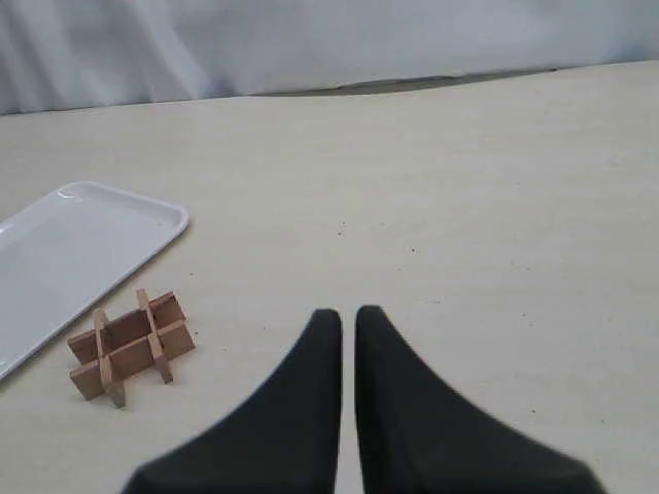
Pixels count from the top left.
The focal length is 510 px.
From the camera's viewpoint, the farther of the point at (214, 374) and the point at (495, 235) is the point at (495, 235).
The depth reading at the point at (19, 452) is 31.2 centimetres.
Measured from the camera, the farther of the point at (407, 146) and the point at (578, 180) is the point at (407, 146).
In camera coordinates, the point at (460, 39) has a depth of 63.4 centimetres.
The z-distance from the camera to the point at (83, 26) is 69.8 centimetres.
